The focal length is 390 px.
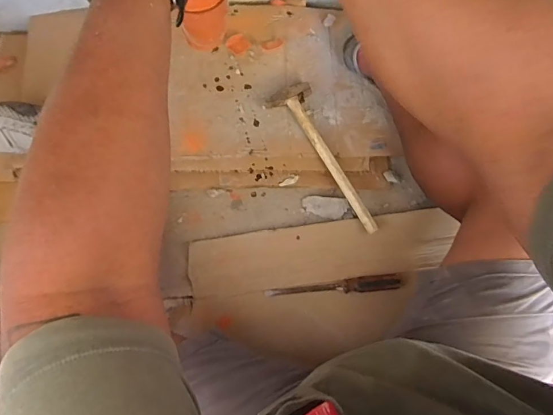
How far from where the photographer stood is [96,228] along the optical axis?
22.6 centimetres

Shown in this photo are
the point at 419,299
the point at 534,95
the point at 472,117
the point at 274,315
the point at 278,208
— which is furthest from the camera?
the point at 278,208

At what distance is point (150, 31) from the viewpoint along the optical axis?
265 millimetres

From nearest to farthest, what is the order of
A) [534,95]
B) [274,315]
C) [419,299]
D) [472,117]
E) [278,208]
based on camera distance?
[534,95] < [472,117] < [419,299] < [274,315] < [278,208]

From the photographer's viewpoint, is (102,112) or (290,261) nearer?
(102,112)

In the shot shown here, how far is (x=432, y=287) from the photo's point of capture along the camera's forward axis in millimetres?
556

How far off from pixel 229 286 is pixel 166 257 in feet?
0.442

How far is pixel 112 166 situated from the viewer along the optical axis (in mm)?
234

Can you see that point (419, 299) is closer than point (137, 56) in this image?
No

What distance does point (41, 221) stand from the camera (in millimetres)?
213

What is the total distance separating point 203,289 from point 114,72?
0.514m

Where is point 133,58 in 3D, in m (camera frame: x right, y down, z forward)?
(-0.093, -0.097, 0.253)

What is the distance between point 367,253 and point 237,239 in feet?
0.775

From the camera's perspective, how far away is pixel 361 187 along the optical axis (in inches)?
28.79

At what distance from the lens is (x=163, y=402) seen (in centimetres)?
19.9

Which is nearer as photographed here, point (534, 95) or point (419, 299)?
point (534, 95)

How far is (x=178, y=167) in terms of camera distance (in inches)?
29.03

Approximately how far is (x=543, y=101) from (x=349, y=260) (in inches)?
20.11

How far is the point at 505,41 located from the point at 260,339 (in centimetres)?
58.2

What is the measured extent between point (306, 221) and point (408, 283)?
21.3cm

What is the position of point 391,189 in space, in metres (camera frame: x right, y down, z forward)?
(0.218, -0.035, 0.734)

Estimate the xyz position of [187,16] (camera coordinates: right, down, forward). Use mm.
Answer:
(-97, -210, 425)

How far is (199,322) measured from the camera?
2.258 feet
